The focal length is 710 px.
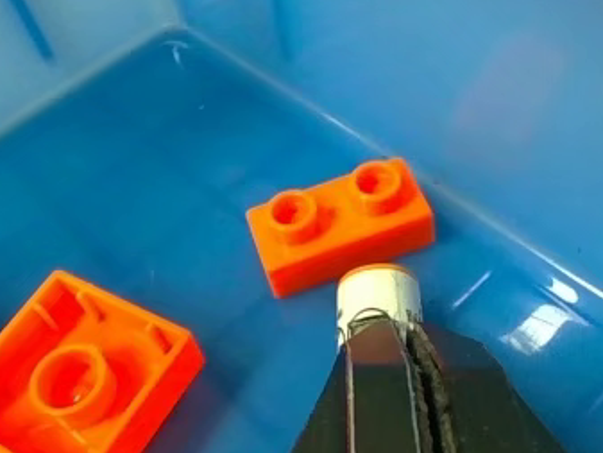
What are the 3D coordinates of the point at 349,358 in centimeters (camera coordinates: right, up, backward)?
(0.6, -1.6, -8.6)

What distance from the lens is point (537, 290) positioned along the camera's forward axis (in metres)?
0.129

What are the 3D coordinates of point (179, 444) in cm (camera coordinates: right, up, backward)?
(-2.1, -3.8, -11.9)

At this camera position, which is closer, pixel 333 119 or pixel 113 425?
pixel 113 425

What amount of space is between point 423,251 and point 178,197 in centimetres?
5.6

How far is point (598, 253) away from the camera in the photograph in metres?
0.124

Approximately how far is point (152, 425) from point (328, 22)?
8.6cm

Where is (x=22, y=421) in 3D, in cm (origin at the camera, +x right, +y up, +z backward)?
(-4.8, -3.3, -11.8)

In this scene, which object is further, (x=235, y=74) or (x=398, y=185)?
(x=235, y=74)

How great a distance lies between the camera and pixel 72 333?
0.126 meters

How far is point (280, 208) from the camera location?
0.136m

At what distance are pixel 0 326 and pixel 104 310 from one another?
0.100 ft

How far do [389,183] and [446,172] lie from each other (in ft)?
0.047

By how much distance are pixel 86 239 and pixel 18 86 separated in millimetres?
52

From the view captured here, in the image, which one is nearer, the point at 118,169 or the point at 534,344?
the point at 534,344

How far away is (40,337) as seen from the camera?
0.413 feet

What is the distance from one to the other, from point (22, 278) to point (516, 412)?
0.373ft

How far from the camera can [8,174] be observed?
6.77 inches

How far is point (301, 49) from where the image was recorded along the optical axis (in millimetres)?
161

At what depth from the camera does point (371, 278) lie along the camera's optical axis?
0.385ft

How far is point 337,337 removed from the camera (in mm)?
117
